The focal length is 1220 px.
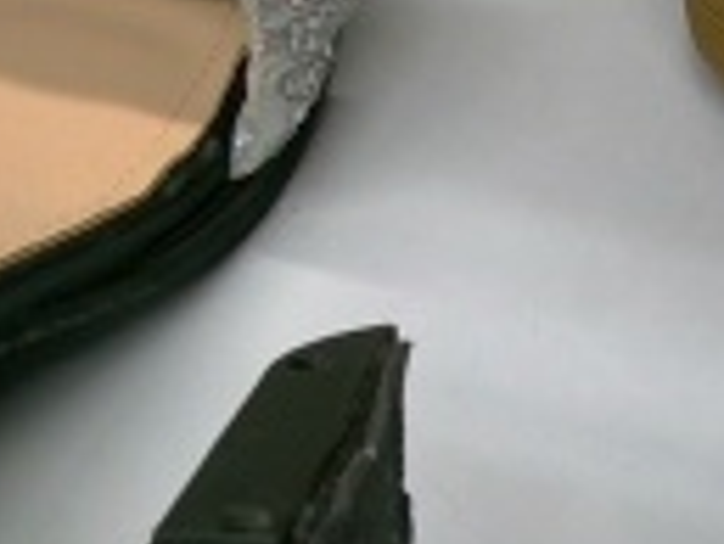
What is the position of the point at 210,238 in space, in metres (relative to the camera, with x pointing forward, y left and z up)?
(0.179, 0.020, 0.004)

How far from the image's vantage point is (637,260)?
0.550ft

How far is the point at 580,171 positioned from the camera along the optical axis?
18.1 centimetres

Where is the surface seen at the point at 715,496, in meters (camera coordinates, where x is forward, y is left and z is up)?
(0.142, -0.043, -0.027)

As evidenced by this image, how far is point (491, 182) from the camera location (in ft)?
0.603

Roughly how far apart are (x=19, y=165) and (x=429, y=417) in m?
0.068

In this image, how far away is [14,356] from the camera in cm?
18.2

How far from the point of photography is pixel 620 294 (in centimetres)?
16.5

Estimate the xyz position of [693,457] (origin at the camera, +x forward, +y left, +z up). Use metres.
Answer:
(0.146, -0.041, -0.023)

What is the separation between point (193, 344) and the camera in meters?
0.176

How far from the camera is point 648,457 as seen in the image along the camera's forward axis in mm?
148

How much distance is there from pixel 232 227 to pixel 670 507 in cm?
7.6

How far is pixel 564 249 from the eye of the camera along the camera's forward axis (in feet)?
0.565

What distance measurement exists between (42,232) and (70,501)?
3.5cm

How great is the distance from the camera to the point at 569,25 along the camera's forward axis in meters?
0.202
